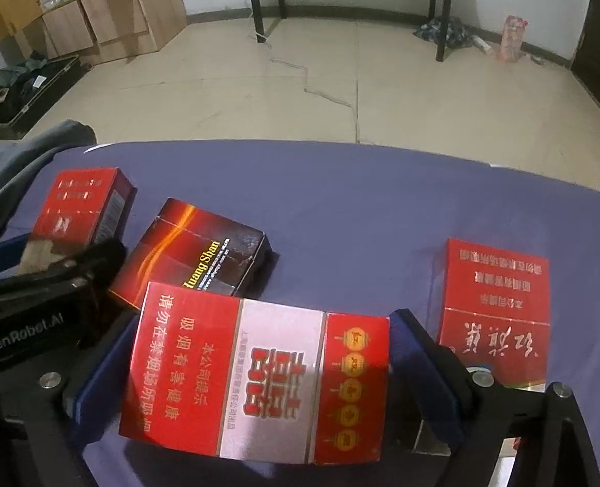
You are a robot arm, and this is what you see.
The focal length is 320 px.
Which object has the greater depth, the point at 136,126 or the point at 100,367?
the point at 136,126
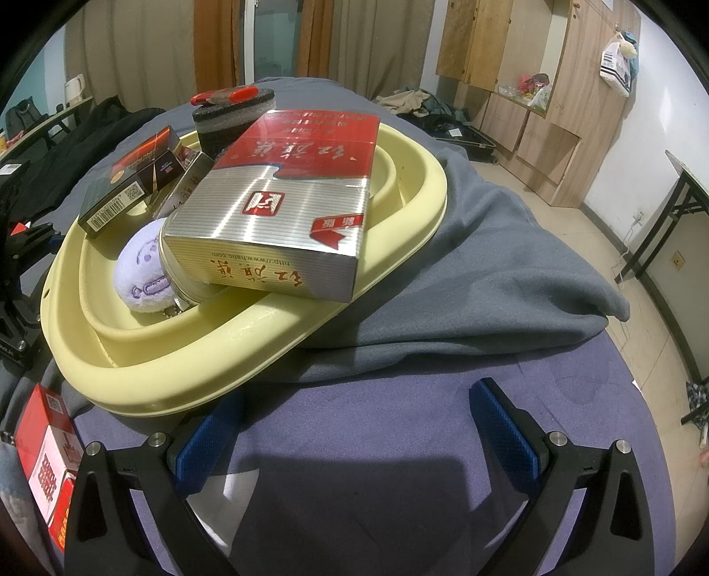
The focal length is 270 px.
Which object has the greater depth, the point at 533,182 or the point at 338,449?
the point at 533,182
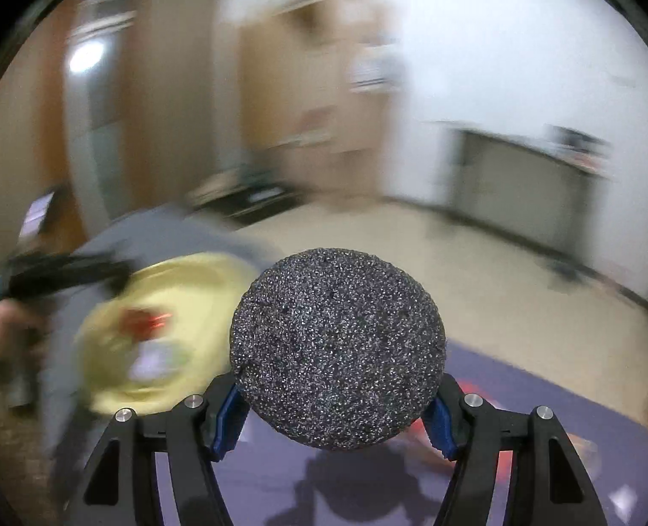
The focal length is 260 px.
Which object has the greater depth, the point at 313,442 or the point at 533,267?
the point at 533,267
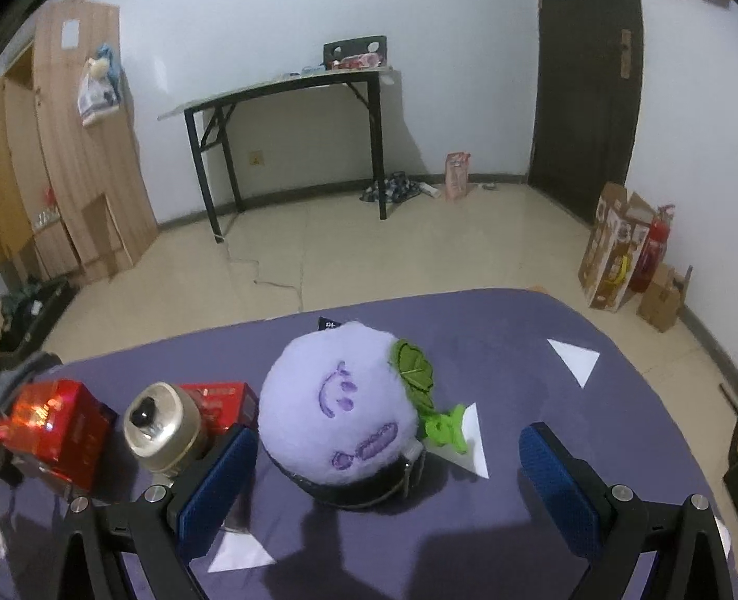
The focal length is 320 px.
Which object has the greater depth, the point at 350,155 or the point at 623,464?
the point at 350,155
